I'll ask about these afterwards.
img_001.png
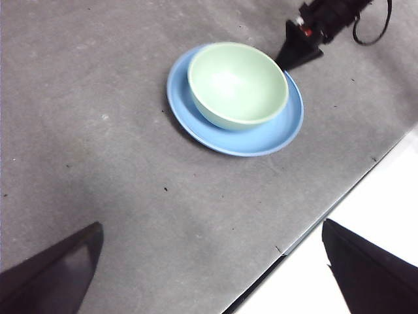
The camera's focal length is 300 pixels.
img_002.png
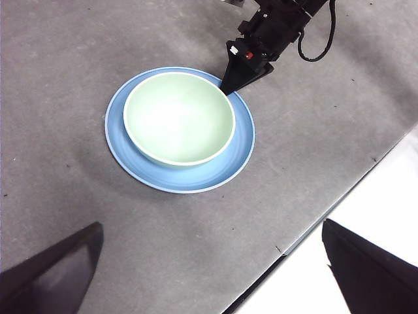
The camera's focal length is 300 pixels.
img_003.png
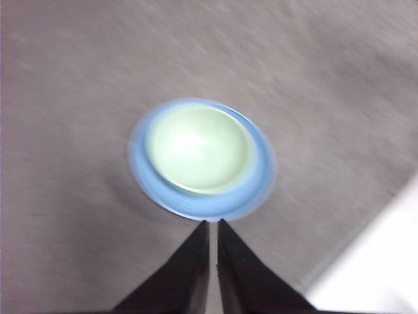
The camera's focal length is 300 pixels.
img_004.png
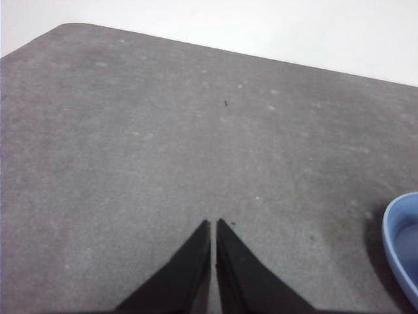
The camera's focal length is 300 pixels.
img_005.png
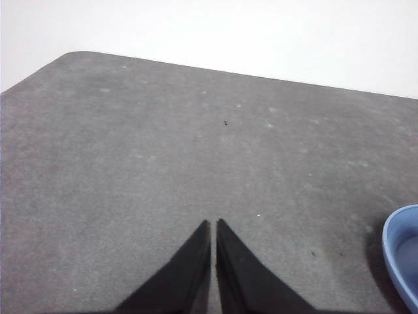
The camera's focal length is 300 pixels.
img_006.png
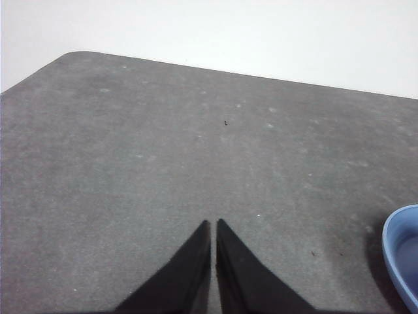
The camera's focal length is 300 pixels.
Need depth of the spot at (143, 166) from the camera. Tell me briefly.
That's 348 mm.
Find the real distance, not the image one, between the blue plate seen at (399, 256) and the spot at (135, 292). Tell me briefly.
~300 mm
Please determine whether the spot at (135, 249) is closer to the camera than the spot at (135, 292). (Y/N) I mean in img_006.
N
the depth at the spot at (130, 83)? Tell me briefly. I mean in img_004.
I'd estimate 454 mm.
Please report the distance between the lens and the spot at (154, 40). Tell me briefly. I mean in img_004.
Depth: 642 mm.
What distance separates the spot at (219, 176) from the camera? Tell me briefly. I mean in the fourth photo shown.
Approximately 318 mm.
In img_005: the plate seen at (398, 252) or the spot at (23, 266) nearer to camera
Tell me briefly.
The spot at (23, 266), it seems.
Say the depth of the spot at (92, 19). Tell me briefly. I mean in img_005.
Approximately 627 mm.
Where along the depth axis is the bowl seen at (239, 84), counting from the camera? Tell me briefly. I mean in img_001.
It's about 479 mm away.
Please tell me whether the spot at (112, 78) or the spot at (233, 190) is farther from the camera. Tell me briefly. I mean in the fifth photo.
The spot at (112, 78) lies farther out.
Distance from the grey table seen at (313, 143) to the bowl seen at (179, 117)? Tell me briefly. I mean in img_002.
The distance is about 206 mm.
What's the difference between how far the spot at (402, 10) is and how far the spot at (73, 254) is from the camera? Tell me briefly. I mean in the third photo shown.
Around 446 mm deeper.
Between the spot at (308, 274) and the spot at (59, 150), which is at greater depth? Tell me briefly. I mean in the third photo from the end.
The spot at (59, 150).
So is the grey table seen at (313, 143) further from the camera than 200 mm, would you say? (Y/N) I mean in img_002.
Y
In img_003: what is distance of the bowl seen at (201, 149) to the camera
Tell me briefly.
Depth: 443 mm.
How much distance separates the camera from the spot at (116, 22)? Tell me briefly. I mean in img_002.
I'd estimate 502 mm.
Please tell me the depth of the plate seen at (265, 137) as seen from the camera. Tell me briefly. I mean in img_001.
Somewhere near 431 mm.
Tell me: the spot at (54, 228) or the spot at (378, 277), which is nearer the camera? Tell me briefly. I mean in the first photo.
The spot at (378, 277) is in front.
